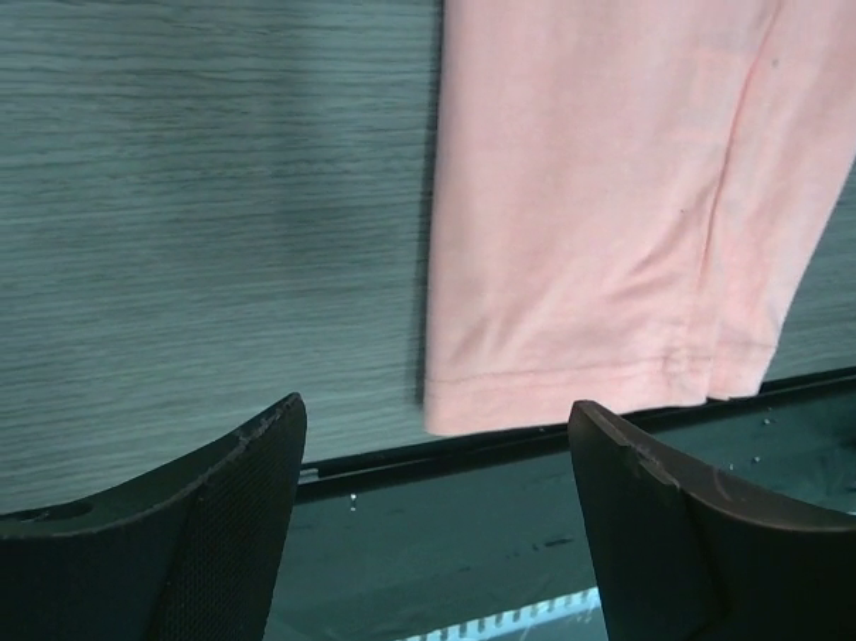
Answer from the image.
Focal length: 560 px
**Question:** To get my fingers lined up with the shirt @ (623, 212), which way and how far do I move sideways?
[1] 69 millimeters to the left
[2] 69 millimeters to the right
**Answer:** 2

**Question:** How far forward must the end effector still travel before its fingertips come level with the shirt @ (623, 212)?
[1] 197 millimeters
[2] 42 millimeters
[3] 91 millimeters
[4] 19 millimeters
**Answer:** 3

